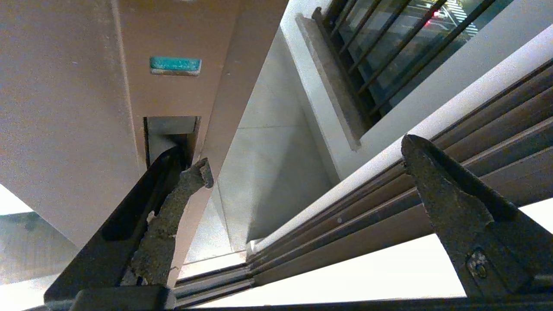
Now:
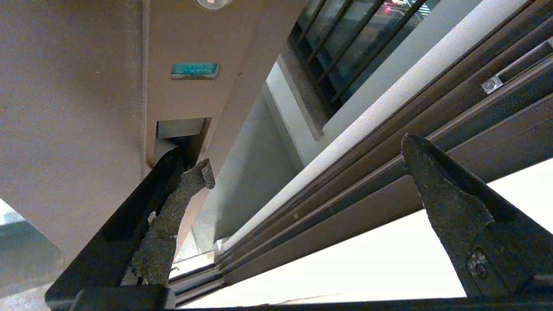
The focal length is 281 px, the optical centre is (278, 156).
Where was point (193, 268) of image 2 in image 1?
[223, 266]
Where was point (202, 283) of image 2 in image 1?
[230, 281]
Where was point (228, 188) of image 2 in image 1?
[263, 192]
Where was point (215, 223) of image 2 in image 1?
[248, 225]
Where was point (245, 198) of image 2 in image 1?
[279, 202]
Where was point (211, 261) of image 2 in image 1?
[243, 260]
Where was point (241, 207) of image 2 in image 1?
[274, 211]
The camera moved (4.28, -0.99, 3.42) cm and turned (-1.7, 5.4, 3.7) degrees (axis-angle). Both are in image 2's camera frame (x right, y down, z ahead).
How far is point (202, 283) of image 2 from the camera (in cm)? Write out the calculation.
In image 1: (230, 281)
Lens distortion: small
Corrected for the turn = (230, 281) rotated by (1.7, -5.4, -3.7) degrees = (211, 277)
Shift in x = 211 - 202 = 9 px, too small to triangulate
Depth ~ 109.2 cm
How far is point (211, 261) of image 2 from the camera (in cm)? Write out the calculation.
In image 1: (243, 260)
Lens distortion: small
Corrected for the turn = (243, 260) rotated by (1.7, -5.4, -3.7) degrees = (223, 255)
Shift in x = 223 - 211 = 12 px
Pixels from centre = 223 - 278 = -55 px
Depth = (focal length * move right - pixels from centre * move ahead) / shift = (281 * 4.28 - (-55) * 3.42) / 12 = (1202.68 - (-188.1)) / 12 = 1390.78 / 12 = 115.9 cm
